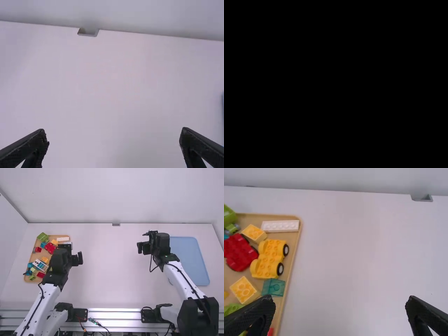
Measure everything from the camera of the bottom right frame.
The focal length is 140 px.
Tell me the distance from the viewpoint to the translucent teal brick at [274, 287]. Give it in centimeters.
about 27.3 centimeters
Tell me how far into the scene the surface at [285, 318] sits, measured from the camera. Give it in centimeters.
about 26.5 centimeters
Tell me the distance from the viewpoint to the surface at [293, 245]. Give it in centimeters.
about 34.1 centimeters
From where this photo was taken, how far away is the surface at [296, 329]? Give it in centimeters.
about 25.6 centimeters
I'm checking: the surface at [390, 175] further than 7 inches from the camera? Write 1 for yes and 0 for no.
1
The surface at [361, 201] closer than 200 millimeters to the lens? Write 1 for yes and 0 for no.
0
